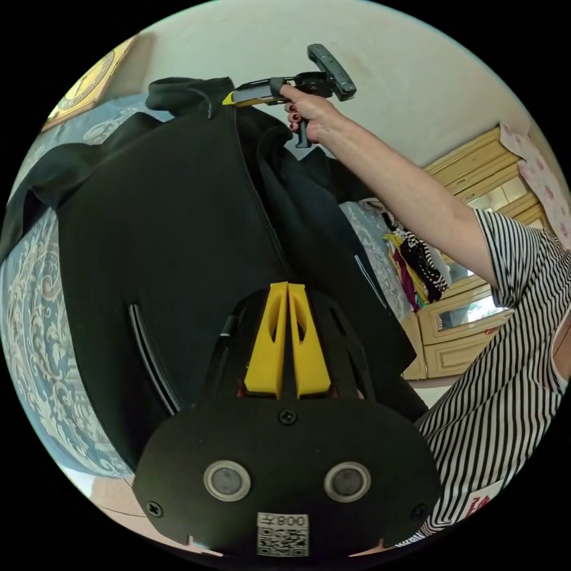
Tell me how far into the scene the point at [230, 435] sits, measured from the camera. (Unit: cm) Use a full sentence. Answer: The depth of the point at [230, 435] is 4 centimetres.
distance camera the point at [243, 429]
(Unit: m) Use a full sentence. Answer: In this image, the depth of the point at [243, 429] is roughly 0.04 metres.
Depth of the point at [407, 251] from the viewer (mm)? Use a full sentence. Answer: The distance from the camera to the point at [407, 251] is 678 millimetres.
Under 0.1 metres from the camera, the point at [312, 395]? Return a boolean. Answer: True
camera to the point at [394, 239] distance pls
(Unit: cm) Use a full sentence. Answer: Along the camera's viewing axis, the point at [394, 239] is 74 centimetres out.
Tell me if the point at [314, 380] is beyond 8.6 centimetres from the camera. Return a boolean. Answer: False
